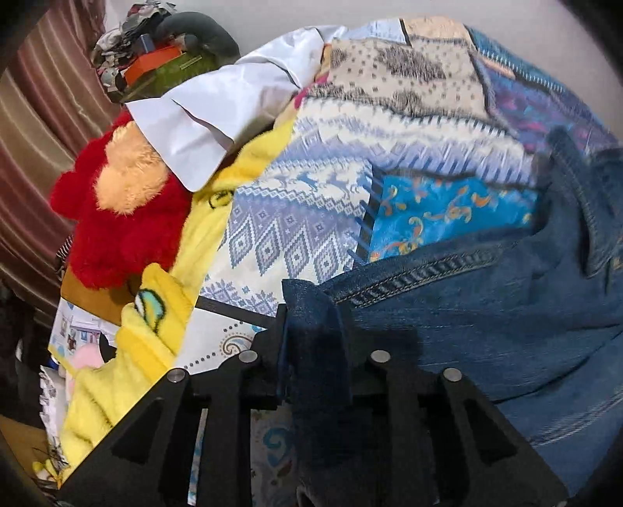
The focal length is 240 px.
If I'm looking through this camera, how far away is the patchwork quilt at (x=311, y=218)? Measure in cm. 13.5 cm
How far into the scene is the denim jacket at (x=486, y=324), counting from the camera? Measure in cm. 9.5 cm
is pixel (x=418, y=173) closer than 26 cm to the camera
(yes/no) yes
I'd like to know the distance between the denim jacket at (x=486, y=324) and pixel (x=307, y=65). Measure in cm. 40.4 cm
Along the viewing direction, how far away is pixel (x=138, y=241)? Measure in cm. 20.0 cm
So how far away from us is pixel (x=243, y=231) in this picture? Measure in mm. 133 mm
